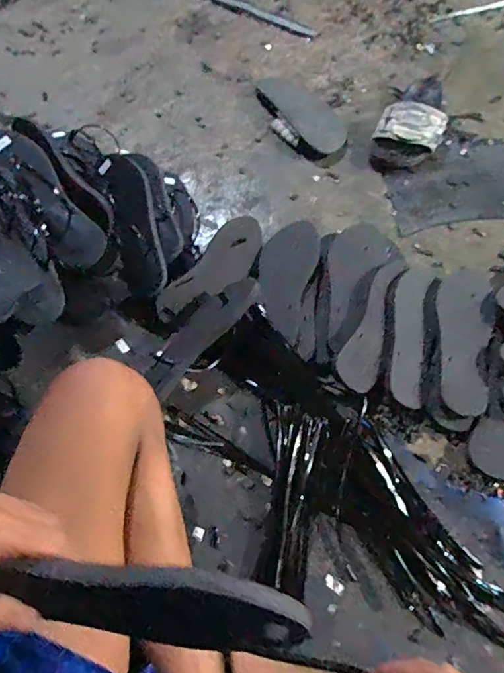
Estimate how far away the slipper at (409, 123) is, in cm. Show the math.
Opposite edges: (369, 161), (442, 95)
Real span across the line of sight ≈ 19.1 cm
Apparent span = √((442 - 369)² + (161 - 95)²) = 98 px
Focal length ≈ 460 px
Distance from the camera = focal length · real span / apparent span = 460 · 19.1 / 98 = 89.7 cm
